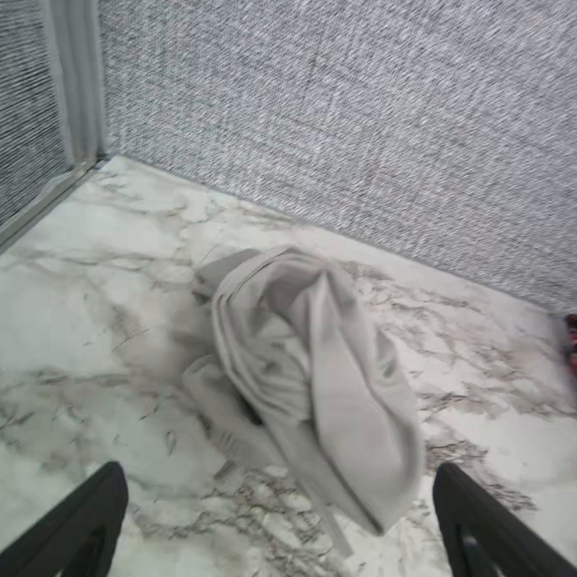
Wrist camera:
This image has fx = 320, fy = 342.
<question>Check whether the end effector's approach axis comes within 24 mm of the cloth at <306, 359>.
A) Yes
B) No</question>
<answer>B) No</answer>
<question>How far forward of the tool tip is the cloth at <306, 359>, along the tool axis?
A) 115 mm
B) 232 mm</question>
<answer>A) 115 mm</answer>
